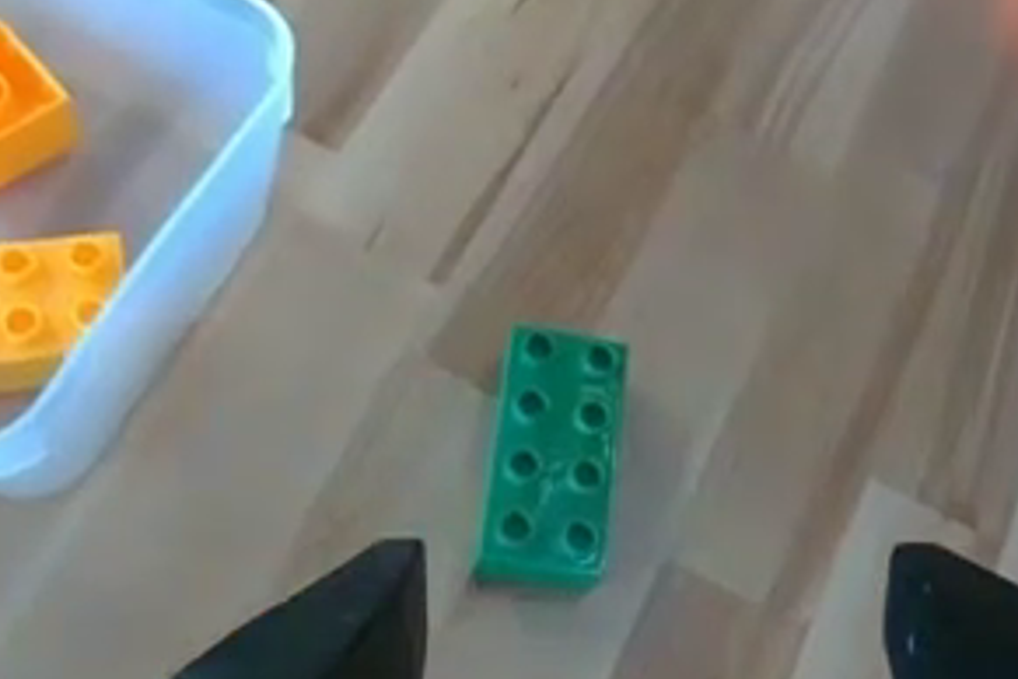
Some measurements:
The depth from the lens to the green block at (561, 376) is 0.294m.
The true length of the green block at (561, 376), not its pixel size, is 0.065m.
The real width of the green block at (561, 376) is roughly 0.031m.
